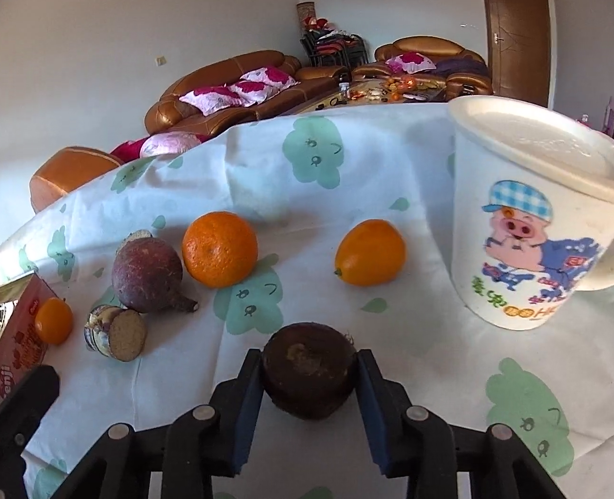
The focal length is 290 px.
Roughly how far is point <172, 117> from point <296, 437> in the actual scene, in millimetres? 2555 mm
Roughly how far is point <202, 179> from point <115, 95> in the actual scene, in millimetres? 2630 mm
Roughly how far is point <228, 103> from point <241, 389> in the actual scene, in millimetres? 2406 mm
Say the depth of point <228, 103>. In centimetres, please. 206.7 cm
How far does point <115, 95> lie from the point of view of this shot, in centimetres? 186.2 cm
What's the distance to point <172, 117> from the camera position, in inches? 81.4 in
